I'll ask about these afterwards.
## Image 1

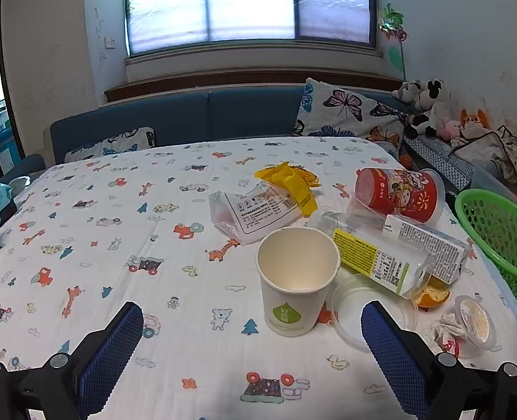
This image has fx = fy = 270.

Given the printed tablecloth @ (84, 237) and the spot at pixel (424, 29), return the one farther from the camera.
The spot at pixel (424, 29)
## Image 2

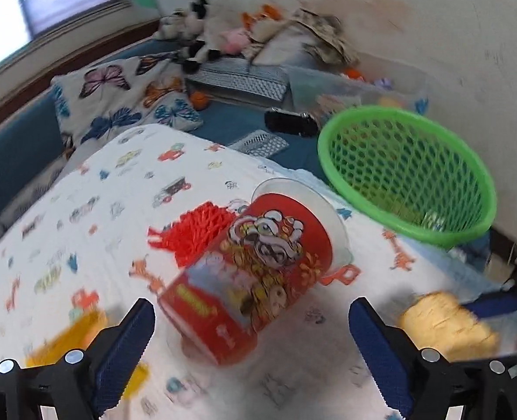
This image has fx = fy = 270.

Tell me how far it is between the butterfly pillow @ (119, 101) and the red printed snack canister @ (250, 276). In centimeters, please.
103.5 cm
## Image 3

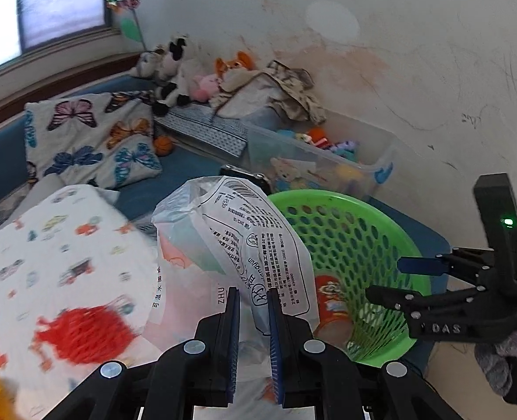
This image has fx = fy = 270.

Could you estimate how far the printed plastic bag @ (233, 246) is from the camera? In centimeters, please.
13.9 cm
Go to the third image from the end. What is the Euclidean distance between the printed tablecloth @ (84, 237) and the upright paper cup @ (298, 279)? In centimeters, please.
33.9 cm
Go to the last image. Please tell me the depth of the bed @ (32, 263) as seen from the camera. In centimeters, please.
28.0 cm
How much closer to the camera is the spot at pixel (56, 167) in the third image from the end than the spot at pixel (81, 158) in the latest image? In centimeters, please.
21.3 cm
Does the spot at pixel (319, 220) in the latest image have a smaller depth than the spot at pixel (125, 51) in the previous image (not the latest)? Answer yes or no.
Yes
